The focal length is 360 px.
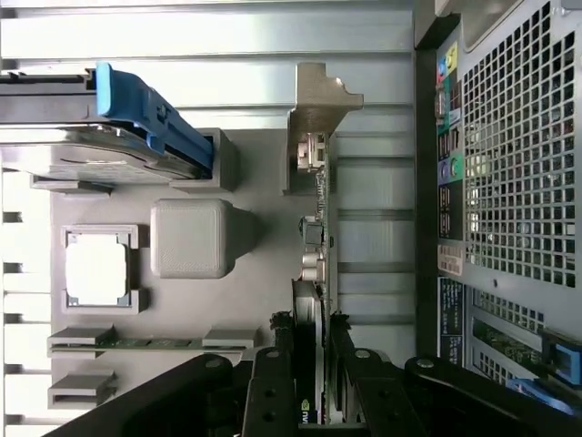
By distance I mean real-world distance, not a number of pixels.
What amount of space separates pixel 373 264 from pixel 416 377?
17.5cm

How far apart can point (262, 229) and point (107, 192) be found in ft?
0.385

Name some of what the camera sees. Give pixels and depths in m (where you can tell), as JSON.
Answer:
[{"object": "gpu", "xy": [318, 228]}, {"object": "blue connector", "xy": [150, 119], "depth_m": 0.130}, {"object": "tray", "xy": [255, 301], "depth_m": 0.267}, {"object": "silver end bracket", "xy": [318, 101], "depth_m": 0.120}]

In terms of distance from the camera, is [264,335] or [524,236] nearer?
[524,236]

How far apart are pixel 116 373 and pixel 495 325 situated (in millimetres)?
261

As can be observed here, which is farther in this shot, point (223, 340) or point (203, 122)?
point (203, 122)

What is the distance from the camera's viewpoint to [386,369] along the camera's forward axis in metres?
0.100

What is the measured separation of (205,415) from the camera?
95 millimetres

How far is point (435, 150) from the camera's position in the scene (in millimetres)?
250

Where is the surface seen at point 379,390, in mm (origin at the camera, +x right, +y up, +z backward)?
(22, -41, -86)

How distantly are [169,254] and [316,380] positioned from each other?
0.071m

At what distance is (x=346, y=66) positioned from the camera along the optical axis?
269 mm

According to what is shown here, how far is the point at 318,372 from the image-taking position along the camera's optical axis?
0.435 feet

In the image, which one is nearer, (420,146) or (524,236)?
(524,236)

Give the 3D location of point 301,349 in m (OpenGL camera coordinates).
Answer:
(0.004, -0.048, -0.136)

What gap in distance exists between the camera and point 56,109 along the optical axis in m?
0.118

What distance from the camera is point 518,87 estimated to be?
0.161 m

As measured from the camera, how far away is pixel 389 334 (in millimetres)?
269
